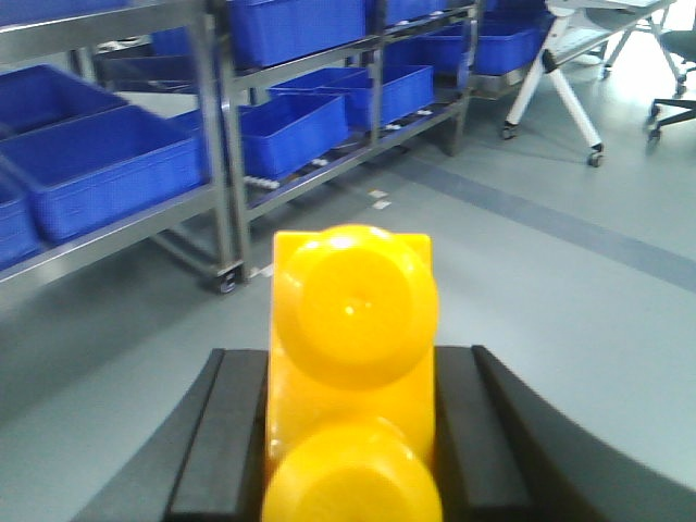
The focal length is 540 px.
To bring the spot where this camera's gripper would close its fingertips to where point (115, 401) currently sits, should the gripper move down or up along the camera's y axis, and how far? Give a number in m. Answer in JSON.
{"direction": "down", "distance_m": 0.371}

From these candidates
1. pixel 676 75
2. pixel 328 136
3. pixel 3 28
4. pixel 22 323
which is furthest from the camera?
pixel 676 75

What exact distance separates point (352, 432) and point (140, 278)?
184.4cm

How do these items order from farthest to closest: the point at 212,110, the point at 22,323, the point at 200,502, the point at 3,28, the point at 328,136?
the point at 328,136 > the point at 22,323 > the point at 212,110 > the point at 3,28 > the point at 200,502

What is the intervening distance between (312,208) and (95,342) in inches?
37.70

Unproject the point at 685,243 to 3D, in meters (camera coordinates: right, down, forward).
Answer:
(1.262, -0.007, 2.027)

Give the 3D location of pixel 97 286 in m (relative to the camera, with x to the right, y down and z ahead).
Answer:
(-0.816, 0.136, 1.760)

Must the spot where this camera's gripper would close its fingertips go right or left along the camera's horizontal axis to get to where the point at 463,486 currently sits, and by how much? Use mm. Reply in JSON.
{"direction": "right", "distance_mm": 21}

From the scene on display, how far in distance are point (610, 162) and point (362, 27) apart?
150.9 cm

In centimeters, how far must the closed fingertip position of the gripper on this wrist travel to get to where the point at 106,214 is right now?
136.0

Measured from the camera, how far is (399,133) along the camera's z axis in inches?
85.52

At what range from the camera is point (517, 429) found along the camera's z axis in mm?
85

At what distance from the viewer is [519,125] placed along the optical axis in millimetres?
2930

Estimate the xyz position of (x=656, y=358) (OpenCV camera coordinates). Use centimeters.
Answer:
(87.4, 32.2, 153.8)

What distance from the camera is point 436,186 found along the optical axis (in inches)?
92.75

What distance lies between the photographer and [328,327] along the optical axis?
83 millimetres

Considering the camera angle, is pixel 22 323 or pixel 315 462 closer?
pixel 315 462

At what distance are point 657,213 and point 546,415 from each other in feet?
8.036

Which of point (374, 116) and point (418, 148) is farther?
point (418, 148)

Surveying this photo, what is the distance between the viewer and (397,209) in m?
2.187

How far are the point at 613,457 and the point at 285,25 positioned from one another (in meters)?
1.554

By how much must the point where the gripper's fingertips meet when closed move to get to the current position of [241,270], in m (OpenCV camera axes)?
(-0.344, 0.053, 1.623)

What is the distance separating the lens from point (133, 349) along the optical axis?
1.532 m

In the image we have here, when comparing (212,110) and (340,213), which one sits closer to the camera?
(212,110)

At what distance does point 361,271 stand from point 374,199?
2.176 metres

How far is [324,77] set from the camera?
2460 mm

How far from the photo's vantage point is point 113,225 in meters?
1.351
